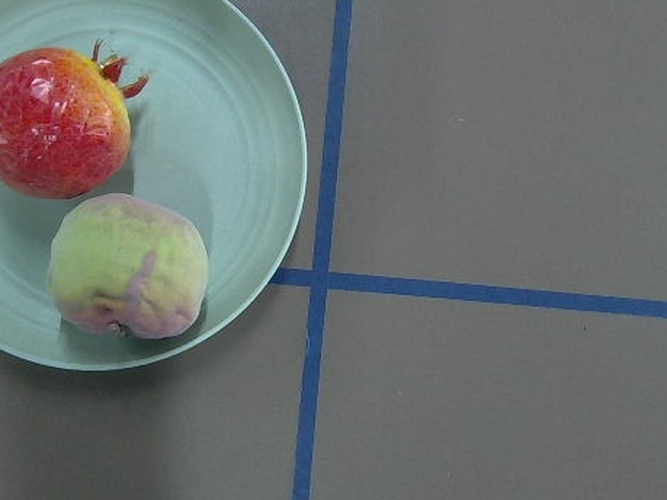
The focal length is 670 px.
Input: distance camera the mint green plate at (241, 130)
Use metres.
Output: roughly 0.387 metres
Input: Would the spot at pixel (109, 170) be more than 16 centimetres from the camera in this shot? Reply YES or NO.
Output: YES
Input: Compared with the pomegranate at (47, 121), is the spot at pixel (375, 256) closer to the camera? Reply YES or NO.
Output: NO
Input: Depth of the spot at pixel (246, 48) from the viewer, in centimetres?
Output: roughly 38.2 centimetres
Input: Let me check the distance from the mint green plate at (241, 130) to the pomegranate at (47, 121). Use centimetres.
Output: roughly 11.3 centimetres
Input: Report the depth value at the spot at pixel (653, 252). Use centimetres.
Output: roughly 42.6 centimetres
